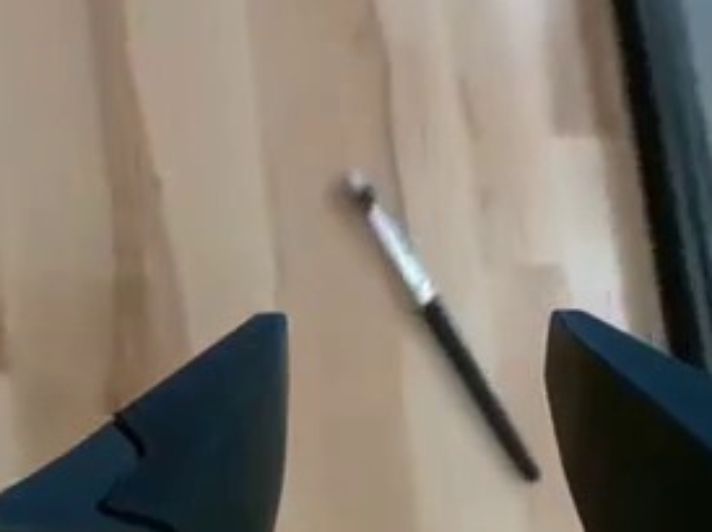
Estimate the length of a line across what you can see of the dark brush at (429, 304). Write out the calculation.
Real size ≈ 13.7 cm
Edges: (349, 172), (535, 479)
Size in pixels = √((535 − 349)² + (479 − 172)²) = 359 px
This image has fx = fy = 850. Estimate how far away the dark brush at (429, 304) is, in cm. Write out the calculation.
Depth = focal length × real size ÷ size in pixels = 850 × 13.7 ÷ 359 = 32.4 cm
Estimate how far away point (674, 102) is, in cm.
38.3
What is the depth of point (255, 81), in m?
0.301
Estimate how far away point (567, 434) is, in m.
0.103
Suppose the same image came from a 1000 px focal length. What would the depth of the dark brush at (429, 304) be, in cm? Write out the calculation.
Depth = focal length × real size ÷ size in pixels = 1000 × 13.7 ÷ 359 = 38.2 cm
